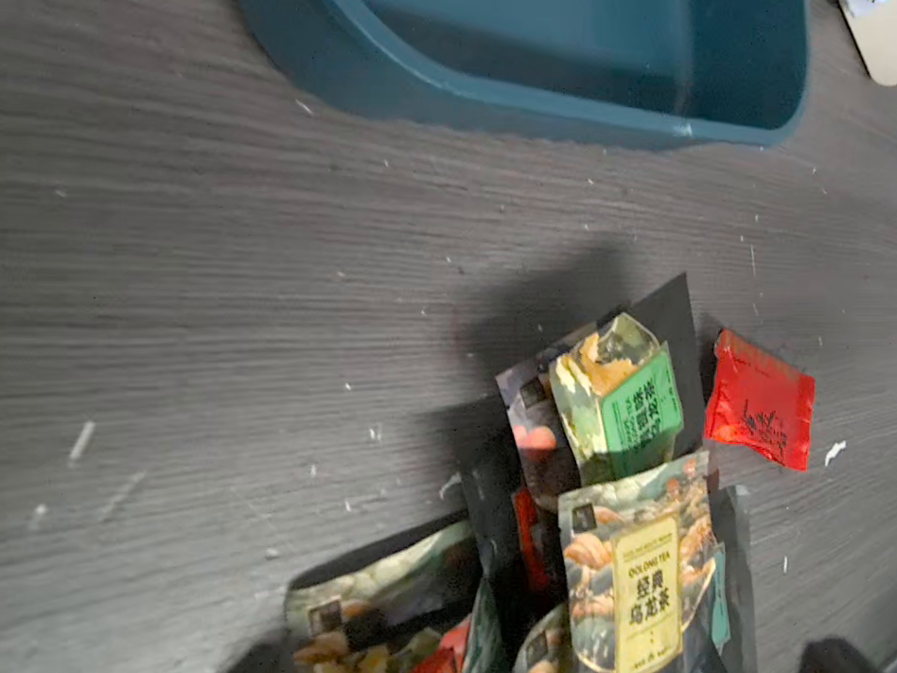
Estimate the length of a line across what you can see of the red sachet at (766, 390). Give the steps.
True size ≈ 5.4 cm
Opposite edges: (746, 446), (778, 359)
Apparent size = √((778 - 746)² + (446 - 359)²) = 93 px
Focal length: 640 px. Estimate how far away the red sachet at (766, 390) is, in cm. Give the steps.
Depth = focal length · true size / apparent size = 640 · 5.4 / 93 = 37.2 cm
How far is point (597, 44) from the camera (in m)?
0.285
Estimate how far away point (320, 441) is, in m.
0.198
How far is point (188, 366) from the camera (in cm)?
17.4
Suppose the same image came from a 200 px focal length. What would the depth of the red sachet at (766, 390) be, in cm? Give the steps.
Depth = focal length · true size / apparent size = 200 · 5.4 / 93 = 11.6 cm
